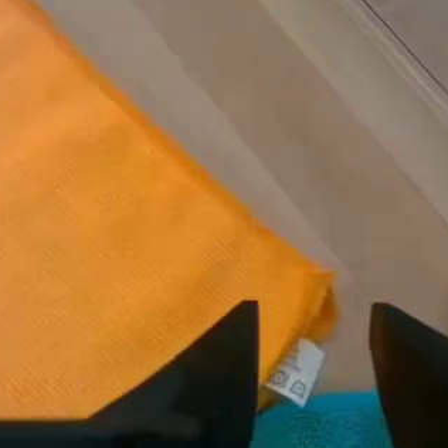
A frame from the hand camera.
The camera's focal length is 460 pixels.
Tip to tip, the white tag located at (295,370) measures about 2cm.
